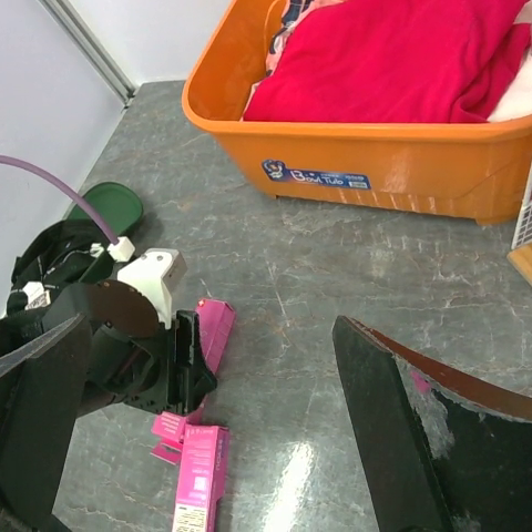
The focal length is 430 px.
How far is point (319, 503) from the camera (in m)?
0.392
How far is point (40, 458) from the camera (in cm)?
10.6
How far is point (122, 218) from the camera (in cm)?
66.9
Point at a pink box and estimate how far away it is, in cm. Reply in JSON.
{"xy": [205, 448], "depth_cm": 43.1}
